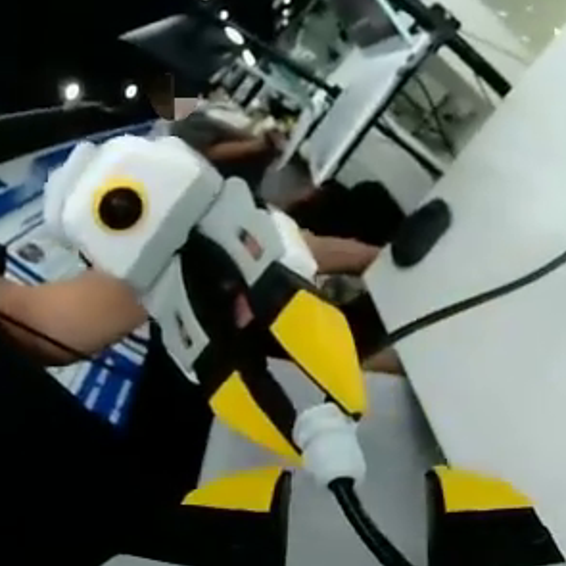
Query: Looking at the gland, how wide is it in cm? Round it.
Result: approx. 2 cm
Query: What's the depth of the gland in this frame in cm? Round it.
Result: approx. 13 cm
